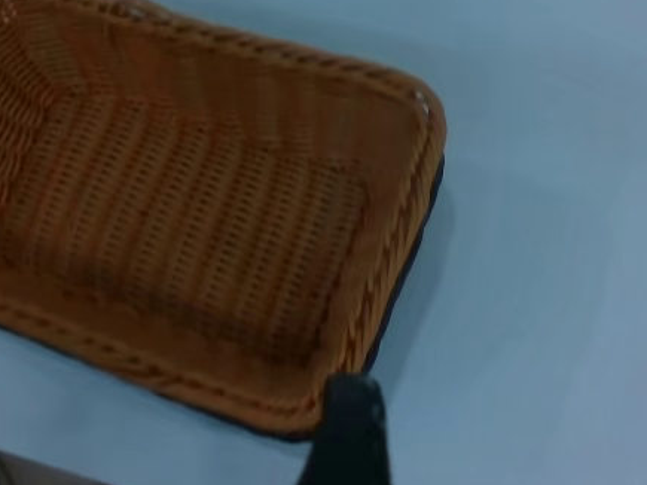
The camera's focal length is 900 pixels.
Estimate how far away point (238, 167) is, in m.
0.591
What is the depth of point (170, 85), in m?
0.582
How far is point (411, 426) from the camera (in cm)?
55.3
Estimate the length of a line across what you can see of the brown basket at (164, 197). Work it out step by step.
Actual span ≈ 20.1 cm
Edge pixels: (79, 358), (204, 23)
Span in pixels = √((204 − 79)² + (358 − 23)²) = 358 px
